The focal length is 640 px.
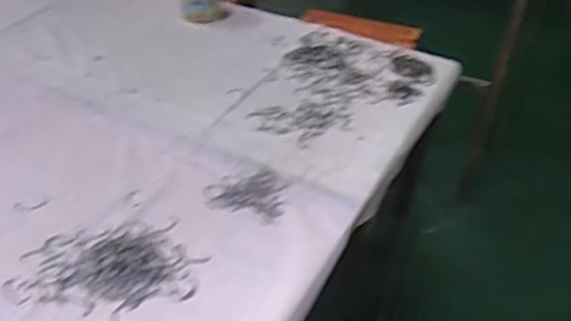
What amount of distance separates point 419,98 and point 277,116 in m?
0.248

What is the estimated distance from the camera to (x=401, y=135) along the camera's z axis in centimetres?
100.1

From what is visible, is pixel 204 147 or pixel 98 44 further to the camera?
pixel 98 44

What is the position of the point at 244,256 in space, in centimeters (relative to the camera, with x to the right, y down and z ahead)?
(-4.8, 11.3, 76.0)

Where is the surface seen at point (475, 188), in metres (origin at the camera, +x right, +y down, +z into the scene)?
(0.599, 0.089, 2.080)

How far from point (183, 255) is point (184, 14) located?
0.673 meters

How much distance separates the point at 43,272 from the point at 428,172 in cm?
156.6

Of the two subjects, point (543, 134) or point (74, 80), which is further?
point (543, 134)

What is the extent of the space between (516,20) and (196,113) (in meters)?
1.209

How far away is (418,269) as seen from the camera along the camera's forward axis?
6.541 ft

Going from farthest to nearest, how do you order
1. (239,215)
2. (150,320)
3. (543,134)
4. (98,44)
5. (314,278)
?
(543,134), (98,44), (239,215), (314,278), (150,320)

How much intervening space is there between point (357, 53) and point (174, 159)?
1.566ft

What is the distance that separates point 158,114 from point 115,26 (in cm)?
31.3

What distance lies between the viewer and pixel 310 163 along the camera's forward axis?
91.9 cm

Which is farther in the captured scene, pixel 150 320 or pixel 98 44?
pixel 98 44

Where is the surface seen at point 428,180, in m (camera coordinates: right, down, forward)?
(0.453, 0.064, 2.074)

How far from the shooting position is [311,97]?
1.087 metres

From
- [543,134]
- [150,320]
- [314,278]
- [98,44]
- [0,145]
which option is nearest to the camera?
[150,320]

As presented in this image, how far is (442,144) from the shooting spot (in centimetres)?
208.4

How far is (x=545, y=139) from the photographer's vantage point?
6.761 feet

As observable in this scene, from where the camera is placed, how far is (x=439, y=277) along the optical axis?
1.960 metres

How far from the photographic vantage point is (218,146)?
3.107 ft

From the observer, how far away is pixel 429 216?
2.052 metres
